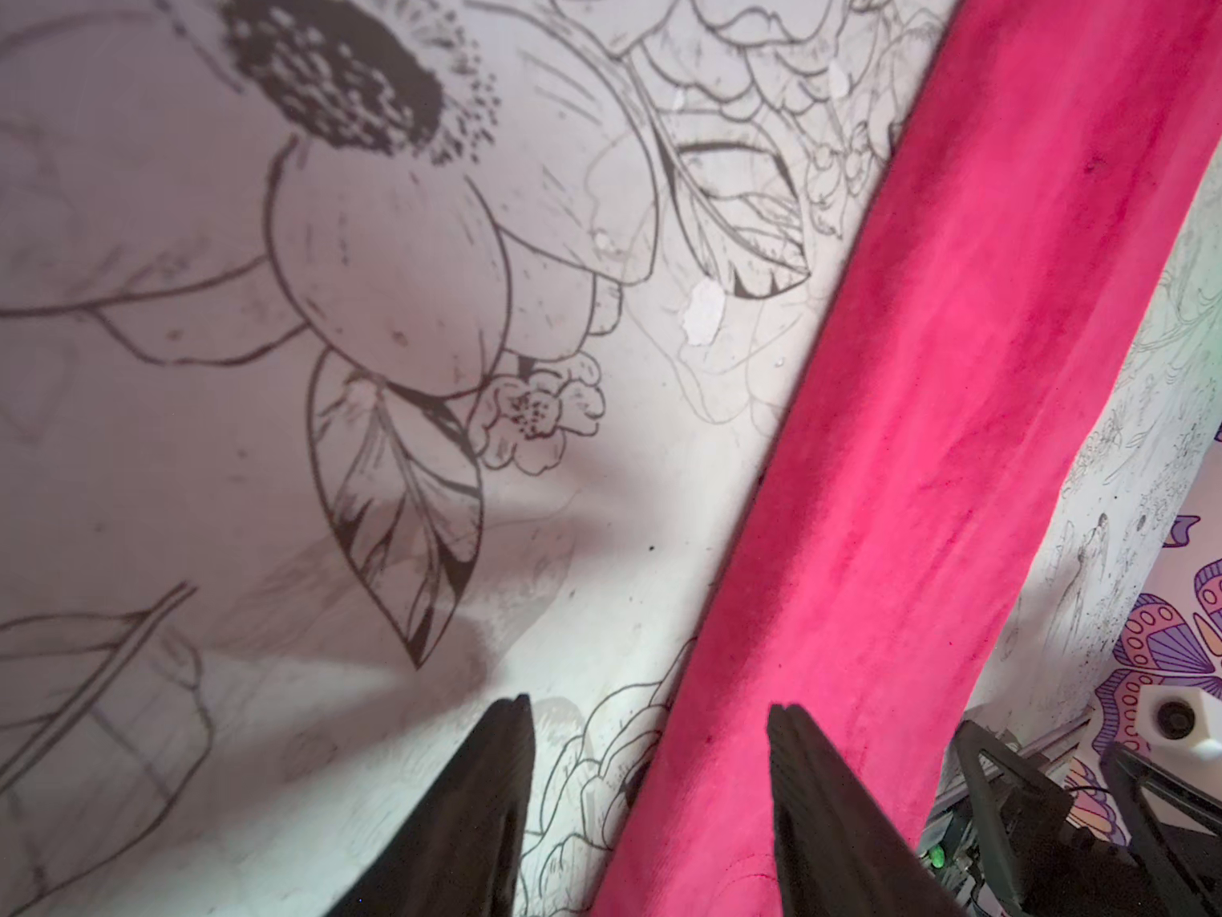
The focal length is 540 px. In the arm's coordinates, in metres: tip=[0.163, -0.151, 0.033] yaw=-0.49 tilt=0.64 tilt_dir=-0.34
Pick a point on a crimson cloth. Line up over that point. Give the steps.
Crimson cloth: at (1097, 59)
Going straight down, the gripper lands at: (585, 644)
Error right in the image ≈ 0.153 m
Error up in the image ≈ 0.113 m
Image right, in the arm's axes = (cos(yaw), sin(yaw)) = (cos(-0.49), sin(-0.49)) = (0.882, -0.471)
Image up, in the arm's axes = (-sin(yaw), cos(yaw)) = (0.471, 0.882)
Move = error right * image right + error up * image up = 0.153 * (0.882, -0.471) + 0.113 * (0.471, 0.882) = (0.188, 0.028) m
Target = tip + move = (0.163, -0.151) + (0.188, 0.028) = (0.351, -0.123) m
Length of the move = sqrt(0.188^2 + 0.028^2) = 0.190 m
Lined up before moving (within 0.02 m)? 0.190 >= 0.02, so no
